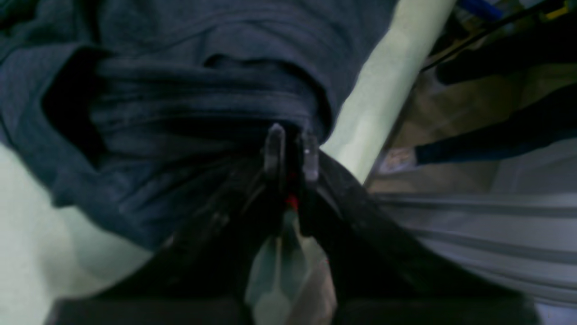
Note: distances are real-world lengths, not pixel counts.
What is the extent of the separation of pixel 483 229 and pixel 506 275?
30 millimetres

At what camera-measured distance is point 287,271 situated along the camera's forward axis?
0.140m

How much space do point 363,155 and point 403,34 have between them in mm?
116

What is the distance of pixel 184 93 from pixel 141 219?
0.185 ft

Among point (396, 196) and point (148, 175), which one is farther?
point (396, 196)

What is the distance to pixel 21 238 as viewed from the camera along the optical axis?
0.103 meters

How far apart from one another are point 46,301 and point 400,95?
0.816 ft

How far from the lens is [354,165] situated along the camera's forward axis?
0.579 feet

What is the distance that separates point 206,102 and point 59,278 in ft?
0.330

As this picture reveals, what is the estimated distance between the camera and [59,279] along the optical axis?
0.106 meters

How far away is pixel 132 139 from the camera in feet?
0.334

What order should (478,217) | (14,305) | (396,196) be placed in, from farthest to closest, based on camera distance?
(396,196) → (478,217) → (14,305)

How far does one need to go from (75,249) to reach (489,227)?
23.8 centimetres

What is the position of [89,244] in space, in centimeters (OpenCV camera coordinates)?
(-9.3, 3.6, 11.0)

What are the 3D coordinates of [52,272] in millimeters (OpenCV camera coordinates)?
(-105, 47, 105)

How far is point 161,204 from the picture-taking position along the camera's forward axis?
0.338ft

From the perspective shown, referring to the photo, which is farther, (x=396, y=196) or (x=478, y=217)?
(x=396, y=196)

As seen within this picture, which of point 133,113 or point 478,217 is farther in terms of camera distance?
point 478,217

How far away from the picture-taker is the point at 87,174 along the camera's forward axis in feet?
0.309

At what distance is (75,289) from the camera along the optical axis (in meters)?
0.107

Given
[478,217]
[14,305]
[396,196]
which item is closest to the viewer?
[14,305]

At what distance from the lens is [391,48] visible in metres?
0.201

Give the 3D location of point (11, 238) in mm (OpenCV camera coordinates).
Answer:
(-121, 31, 102)
